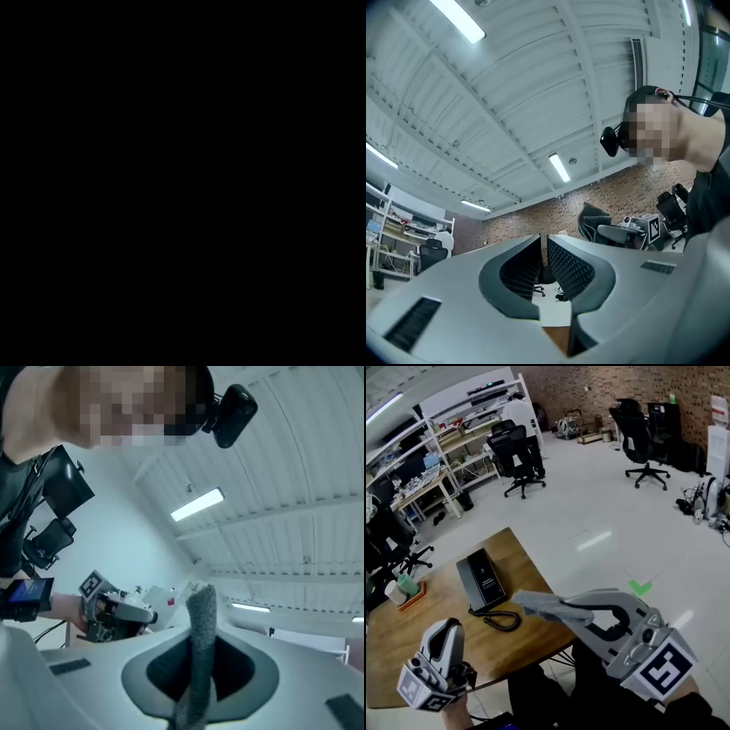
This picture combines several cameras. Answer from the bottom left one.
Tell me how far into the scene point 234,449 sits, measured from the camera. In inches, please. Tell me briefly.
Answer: From where the picture was taken, point 234,449 is about 59.6in away.
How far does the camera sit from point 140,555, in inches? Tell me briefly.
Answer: The depth of point 140,555 is 116.8in.
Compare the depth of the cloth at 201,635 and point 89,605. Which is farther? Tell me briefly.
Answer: For the cloth at 201,635 versus point 89,605, the deeper object is point 89,605.
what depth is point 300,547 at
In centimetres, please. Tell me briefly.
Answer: The estimated depth of point 300,547 from the camera is 170.3cm.
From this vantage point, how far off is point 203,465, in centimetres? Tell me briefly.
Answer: Point 203,465 appears at a camera distance of 197.2cm.
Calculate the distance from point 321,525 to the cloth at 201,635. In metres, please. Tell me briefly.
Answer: The segment joining point 321,525 and the cloth at 201,635 has a length of 2.414m.
